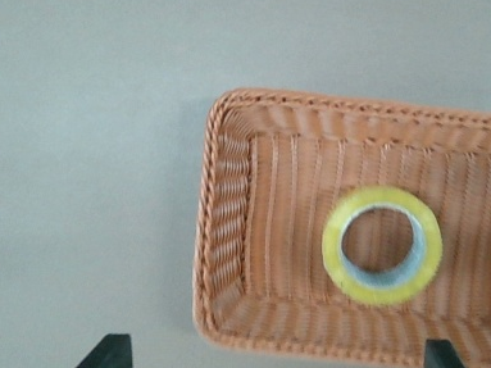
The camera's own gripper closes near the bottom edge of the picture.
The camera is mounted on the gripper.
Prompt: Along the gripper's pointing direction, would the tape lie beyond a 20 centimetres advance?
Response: Yes.

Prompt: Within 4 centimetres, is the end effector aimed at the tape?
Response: No.

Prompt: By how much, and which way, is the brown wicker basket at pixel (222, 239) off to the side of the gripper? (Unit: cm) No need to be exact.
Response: Left by 8 centimetres.

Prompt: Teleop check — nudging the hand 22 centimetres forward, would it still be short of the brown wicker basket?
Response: Yes.

